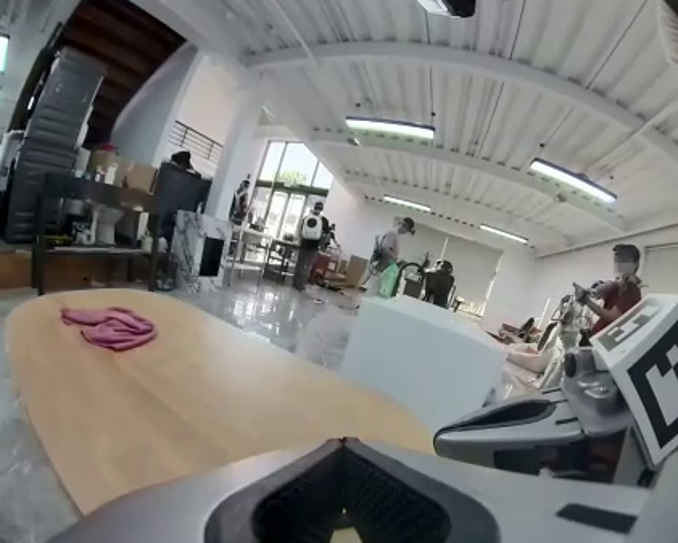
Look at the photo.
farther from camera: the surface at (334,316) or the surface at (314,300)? the surface at (314,300)
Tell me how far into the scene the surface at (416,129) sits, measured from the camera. around 9.1 feet
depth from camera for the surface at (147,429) around 0.7 feet
